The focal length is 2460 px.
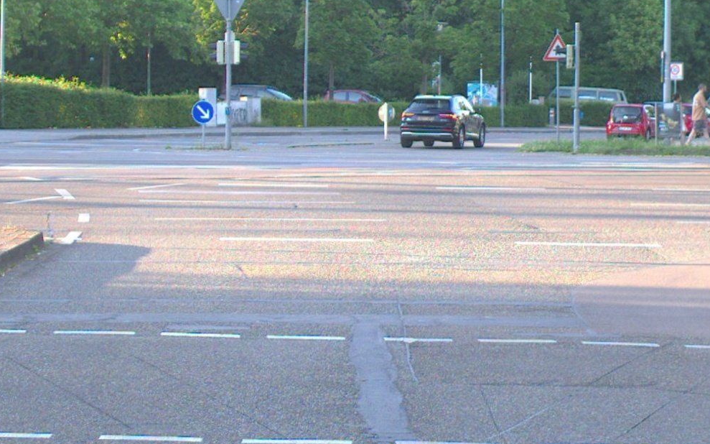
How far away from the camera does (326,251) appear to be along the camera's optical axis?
2376cm

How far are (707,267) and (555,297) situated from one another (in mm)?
3904

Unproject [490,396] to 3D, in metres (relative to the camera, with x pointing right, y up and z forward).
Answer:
(0.74, -0.95, 13.43)

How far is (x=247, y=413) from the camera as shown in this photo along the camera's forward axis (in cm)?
1248

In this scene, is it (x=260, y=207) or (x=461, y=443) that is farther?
(x=260, y=207)

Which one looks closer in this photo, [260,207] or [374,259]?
[374,259]

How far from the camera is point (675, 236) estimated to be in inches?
1048

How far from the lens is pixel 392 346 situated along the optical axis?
51.7ft

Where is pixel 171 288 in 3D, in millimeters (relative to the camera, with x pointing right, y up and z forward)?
(-1433, -517, 19327)

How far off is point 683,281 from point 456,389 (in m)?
8.10

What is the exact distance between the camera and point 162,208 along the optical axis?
29612mm

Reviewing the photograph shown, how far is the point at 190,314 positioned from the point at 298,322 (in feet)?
2.83

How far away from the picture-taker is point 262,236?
2537cm

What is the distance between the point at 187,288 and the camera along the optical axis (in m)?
19.3

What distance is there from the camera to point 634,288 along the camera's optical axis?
67.3ft

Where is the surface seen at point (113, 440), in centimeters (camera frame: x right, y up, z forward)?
(-113, -101, 1154)

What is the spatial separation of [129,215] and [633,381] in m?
14.9

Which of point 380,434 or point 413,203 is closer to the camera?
point 380,434

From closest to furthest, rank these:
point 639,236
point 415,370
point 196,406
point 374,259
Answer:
point 196,406 < point 415,370 < point 374,259 < point 639,236

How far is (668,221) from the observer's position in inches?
1113

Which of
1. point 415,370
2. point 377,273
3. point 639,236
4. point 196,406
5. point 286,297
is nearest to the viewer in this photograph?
point 196,406

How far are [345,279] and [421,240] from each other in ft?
16.3

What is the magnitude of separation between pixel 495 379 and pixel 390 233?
483 inches
